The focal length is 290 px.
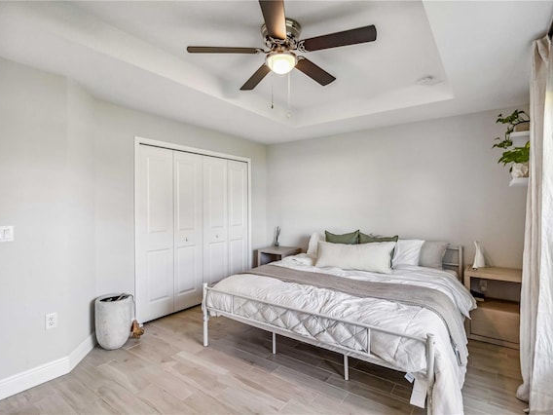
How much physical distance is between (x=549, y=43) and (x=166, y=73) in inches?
107

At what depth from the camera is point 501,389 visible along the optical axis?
212cm

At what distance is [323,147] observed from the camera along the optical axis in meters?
4.44

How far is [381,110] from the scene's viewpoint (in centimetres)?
327

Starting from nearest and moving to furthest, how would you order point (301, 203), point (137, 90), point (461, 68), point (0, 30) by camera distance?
point (0, 30) → point (461, 68) → point (137, 90) → point (301, 203)

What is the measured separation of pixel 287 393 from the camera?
6.98 ft

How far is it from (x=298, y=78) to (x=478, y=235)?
2655 millimetres

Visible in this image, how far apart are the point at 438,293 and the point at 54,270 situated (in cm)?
309

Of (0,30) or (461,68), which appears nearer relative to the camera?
(0,30)

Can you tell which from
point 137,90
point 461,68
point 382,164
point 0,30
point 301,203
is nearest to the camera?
point 0,30

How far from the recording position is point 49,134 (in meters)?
2.36

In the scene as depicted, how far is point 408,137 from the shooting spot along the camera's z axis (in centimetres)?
371

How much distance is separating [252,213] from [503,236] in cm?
337

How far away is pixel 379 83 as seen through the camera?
9.81ft

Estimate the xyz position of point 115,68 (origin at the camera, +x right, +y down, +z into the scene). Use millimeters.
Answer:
(-1268, -1094, 2304)

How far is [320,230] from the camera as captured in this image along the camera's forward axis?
4.47m

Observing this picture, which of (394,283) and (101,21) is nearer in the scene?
(101,21)

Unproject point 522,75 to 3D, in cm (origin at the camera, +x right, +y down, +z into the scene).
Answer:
(204, -110, 237)

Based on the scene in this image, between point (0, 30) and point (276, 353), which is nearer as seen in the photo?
point (0, 30)

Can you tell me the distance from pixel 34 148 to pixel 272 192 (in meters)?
3.33

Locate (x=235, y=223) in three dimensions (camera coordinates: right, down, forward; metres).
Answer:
(-0.65, 0.25, 4.55)

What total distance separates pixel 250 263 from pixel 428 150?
3129 millimetres

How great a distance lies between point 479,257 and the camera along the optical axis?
3.06 meters
